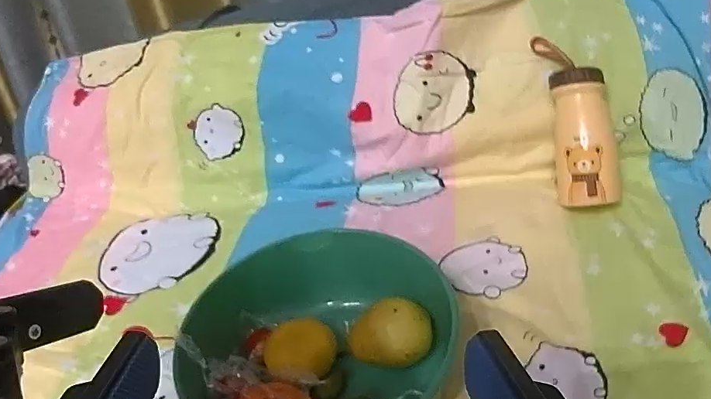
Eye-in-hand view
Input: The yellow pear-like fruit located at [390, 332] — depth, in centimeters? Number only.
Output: 34.0
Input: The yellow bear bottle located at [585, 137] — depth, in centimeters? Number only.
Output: 41.6
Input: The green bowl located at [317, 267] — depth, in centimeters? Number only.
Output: 41.3
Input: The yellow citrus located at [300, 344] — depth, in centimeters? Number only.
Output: 35.3
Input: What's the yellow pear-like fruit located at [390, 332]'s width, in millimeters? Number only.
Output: 66
